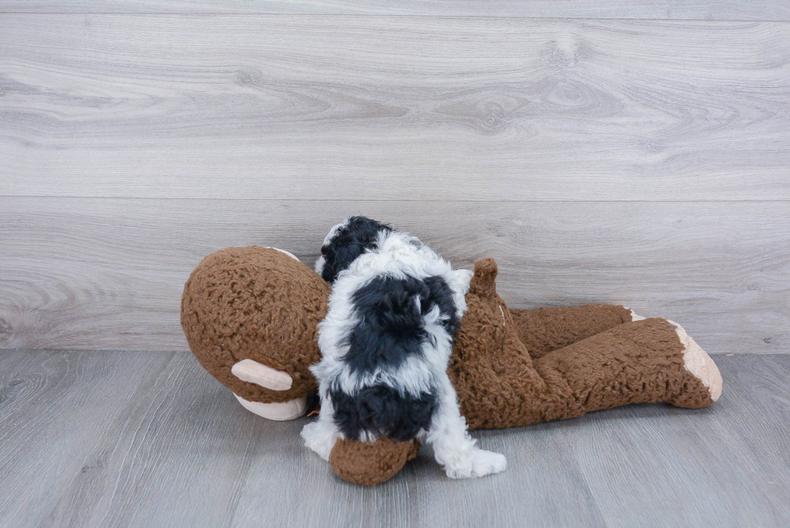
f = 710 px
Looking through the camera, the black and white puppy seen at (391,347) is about 71.5 cm away.
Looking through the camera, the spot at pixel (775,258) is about 95.3 cm away.
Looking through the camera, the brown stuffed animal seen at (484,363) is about 79.7 cm away.
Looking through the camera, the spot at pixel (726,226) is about 93.8 cm away.
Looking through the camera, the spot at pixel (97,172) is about 92.3 cm away.
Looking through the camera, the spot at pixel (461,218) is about 92.5 cm away.
